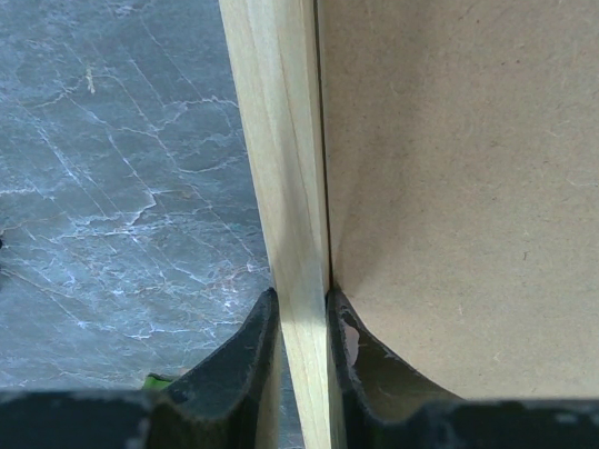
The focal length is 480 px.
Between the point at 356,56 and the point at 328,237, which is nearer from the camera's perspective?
the point at 356,56

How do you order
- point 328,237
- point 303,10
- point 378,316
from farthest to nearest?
point 378,316, point 328,237, point 303,10

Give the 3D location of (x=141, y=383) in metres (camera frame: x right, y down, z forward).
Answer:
(-0.081, 0.082, 0.244)

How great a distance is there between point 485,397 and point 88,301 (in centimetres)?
16.4

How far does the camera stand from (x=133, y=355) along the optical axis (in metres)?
0.222

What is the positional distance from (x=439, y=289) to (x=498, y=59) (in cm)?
7.4

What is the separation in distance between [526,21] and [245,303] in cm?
12.4

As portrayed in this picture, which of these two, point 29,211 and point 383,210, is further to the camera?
point 29,211

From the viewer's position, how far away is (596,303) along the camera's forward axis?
0.136 m

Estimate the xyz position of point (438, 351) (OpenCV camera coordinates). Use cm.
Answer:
(5.0, 4.6, 16.9)

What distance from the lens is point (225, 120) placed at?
120 millimetres

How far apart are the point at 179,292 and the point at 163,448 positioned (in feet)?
0.480

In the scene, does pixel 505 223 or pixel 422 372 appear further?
pixel 422 372

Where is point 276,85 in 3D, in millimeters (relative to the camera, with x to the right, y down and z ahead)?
(-5, -28, 98)

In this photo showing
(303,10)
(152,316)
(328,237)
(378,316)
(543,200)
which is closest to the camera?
(303,10)

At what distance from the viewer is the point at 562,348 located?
0.154 meters

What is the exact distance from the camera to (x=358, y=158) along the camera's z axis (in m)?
0.119

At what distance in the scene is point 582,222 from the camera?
4.65 inches

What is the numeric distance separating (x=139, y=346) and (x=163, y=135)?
12.2 centimetres

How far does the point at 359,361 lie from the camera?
0.292ft

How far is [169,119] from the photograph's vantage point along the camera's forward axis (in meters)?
0.124

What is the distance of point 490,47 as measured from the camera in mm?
95

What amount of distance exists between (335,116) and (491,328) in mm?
91
